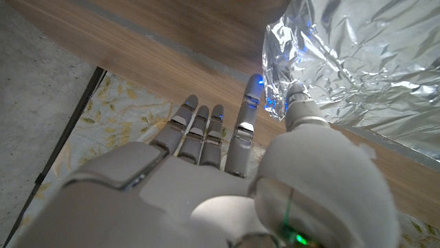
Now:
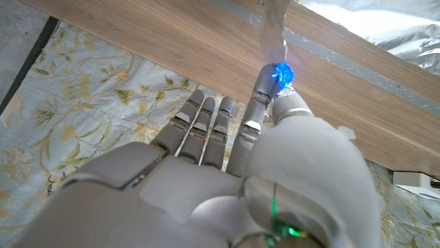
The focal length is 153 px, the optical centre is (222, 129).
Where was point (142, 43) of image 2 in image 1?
[184, 99]
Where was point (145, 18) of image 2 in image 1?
[194, 87]
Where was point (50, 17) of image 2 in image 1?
[97, 67]
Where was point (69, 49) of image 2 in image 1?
[113, 97]
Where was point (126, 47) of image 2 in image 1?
[166, 97]
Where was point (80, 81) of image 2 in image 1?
[121, 130]
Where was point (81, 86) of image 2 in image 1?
[123, 135]
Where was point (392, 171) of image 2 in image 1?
out of view
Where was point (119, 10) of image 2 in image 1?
[168, 78]
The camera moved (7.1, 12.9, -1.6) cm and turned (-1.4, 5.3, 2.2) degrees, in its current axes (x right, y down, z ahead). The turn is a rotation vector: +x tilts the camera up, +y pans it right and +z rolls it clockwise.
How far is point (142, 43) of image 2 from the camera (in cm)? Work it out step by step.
Same point in image 1: (184, 99)
Lens distortion: small, but non-square pixels can throw off triangulation
Depth ~ 39.6 cm
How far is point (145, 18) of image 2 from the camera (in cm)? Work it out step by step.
Same point in image 1: (194, 87)
Lens distortion: small, but non-square pixels can throw off triangulation
Depth ~ 31.4 cm
